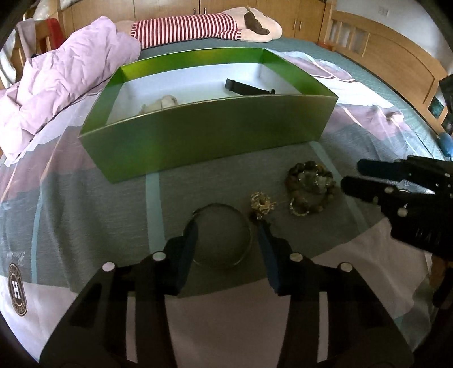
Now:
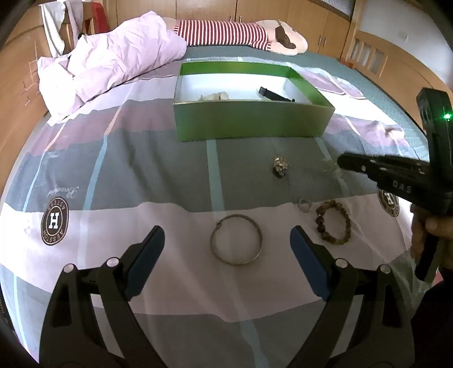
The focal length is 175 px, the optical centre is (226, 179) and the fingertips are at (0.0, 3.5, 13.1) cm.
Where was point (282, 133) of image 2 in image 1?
[261, 143]
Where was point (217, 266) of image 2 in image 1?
out of view
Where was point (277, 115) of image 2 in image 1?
[251, 118]
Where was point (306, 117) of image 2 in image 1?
[295, 114]
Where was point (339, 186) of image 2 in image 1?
[352, 216]
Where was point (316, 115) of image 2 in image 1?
[310, 109]
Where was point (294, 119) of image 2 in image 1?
[278, 120]
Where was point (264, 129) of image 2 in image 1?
[234, 143]
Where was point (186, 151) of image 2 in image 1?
[118, 199]
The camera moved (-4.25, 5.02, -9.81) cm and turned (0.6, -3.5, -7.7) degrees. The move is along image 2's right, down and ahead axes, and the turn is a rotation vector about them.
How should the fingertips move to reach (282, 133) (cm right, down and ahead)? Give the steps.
Same point in image 1: (261, 143)
Lens distortion: too large to triangulate
Estimated depth ≈ 28.5 cm
Right of the camera ≈ 9.7 cm
Down from the camera ≈ -8.1 cm
From the fingertips = (right, down, depth) - fingertips = (9.7, -8.1, 28.5) - (0.0, 3.5, 13.1) = (9.7, -11.6, 15.4) cm
Between the fingers? no
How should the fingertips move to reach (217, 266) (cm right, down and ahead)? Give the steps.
Same point in image 1: out of view, so can't triangulate
Estimated depth ≈ 16.7 cm
Right of the camera ≈ -1.0 cm
Down from the camera ≈ 9.1 cm
From the fingertips = (right, down, depth) - fingertips = (-1.0, 9.1, 16.7) - (0.0, 3.5, 13.1) = (-1.0, 5.6, 3.6) cm
Between the fingers? no
